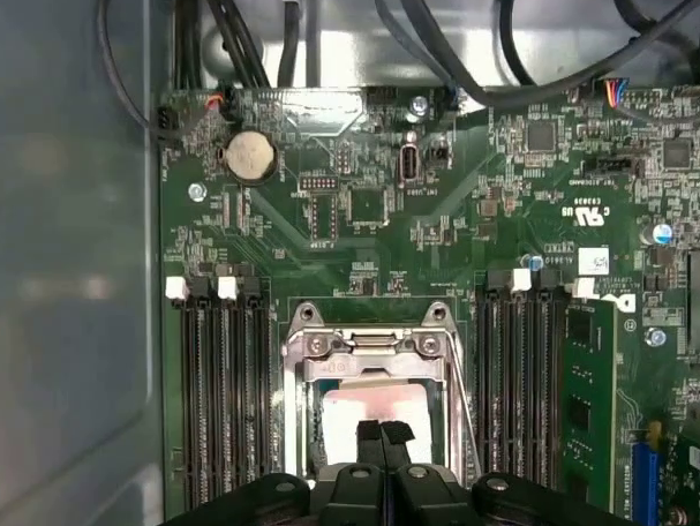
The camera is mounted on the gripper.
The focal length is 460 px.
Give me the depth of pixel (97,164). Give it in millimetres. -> I'd estimate 154 millimetres.
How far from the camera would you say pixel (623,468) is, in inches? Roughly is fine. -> Roughly 8 inches from the viewpoint.
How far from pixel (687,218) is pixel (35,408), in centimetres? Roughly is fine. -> Close to 25 centimetres.
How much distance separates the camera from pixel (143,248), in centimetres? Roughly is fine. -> Looks like 19 centimetres.
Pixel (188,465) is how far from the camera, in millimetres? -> Looks like 194 millimetres.
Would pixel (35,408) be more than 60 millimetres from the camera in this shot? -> yes
